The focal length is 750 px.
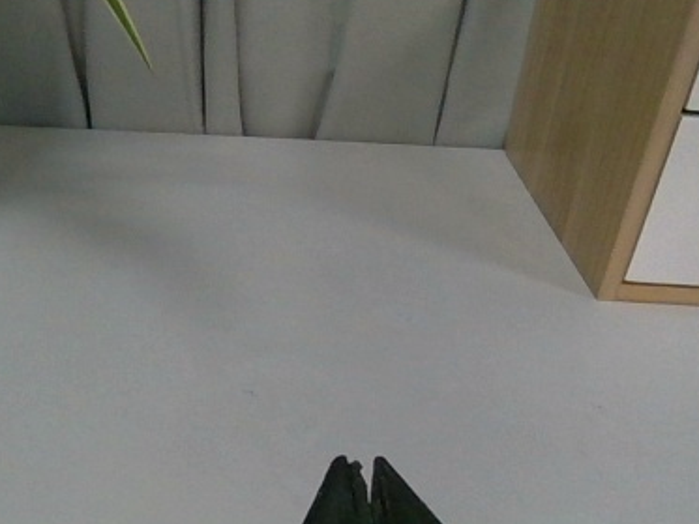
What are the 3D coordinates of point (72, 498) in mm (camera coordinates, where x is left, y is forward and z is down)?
(112, 285, 95)

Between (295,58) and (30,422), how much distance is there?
410mm

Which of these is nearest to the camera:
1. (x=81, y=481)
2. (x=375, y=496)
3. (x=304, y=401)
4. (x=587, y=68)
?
(x=375, y=496)

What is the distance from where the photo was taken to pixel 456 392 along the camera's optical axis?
1.228ft

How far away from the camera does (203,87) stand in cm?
65.5

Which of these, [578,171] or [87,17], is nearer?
[578,171]

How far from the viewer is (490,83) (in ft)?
2.162

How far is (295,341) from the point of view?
0.402 metres

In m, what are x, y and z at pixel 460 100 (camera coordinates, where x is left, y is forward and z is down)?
(-0.092, 0.667, -0.136)

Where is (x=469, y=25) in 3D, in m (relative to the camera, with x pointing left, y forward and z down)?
(-0.094, 0.631, -0.187)

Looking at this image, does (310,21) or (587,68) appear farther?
(310,21)

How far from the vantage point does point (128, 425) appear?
0.328m

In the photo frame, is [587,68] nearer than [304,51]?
Yes

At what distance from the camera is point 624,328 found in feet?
1.439

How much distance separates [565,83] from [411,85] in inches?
5.96

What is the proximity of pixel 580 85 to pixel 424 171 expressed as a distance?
165 mm

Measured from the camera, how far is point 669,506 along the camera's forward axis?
1.033 feet

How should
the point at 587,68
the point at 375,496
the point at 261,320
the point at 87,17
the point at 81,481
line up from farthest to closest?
the point at 87,17 → the point at 587,68 → the point at 261,320 → the point at 81,481 → the point at 375,496

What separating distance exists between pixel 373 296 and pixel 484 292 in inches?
2.67

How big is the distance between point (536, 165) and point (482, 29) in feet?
0.407

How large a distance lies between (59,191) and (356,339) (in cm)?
28.1

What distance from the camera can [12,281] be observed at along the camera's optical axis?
0.433 m

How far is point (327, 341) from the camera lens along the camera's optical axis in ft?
1.328
